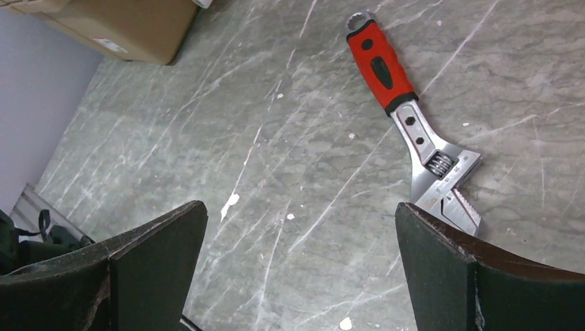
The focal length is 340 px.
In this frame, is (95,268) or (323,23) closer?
(95,268)

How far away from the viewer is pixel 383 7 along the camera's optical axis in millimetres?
350

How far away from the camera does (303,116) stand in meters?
0.359

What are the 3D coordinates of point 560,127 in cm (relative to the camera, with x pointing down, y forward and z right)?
(-2.7, 22.3, 18.6)

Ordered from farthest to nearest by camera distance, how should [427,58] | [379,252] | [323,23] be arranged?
1. [323,23]
2. [427,58]
3. [379,252]

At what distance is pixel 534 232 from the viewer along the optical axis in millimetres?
212

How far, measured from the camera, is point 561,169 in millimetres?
215

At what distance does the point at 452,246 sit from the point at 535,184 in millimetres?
180

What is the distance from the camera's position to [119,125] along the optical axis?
57.8 cm

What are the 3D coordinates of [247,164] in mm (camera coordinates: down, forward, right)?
(-1, 381, -49)

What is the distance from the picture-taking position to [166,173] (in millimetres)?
458

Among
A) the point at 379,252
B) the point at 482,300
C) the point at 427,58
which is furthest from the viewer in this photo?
the point at 427,58

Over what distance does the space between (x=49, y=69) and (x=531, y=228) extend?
79.8 centimetres

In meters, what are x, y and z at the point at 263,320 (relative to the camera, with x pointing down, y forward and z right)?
(0.137, 0.303, -0.026)

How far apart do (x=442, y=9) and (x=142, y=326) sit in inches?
13.33

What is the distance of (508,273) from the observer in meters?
0.067

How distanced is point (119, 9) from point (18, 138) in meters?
0.376

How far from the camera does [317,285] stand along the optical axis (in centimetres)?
28.6

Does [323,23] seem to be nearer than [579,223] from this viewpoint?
No

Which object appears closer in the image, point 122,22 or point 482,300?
point 482,300

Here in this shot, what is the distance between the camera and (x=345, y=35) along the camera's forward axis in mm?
365

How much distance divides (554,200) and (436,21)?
0.616 feet

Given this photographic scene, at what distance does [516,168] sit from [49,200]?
711mm
